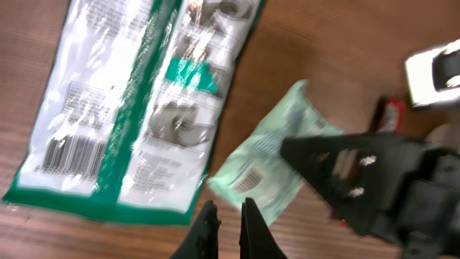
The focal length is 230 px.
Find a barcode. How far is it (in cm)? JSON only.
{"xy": [74, 155], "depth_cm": 17.4}
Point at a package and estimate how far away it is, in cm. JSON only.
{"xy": [112, 168], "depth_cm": 18.3}
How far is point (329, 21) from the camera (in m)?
0.225
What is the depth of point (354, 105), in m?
0.248
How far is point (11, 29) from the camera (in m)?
0.164
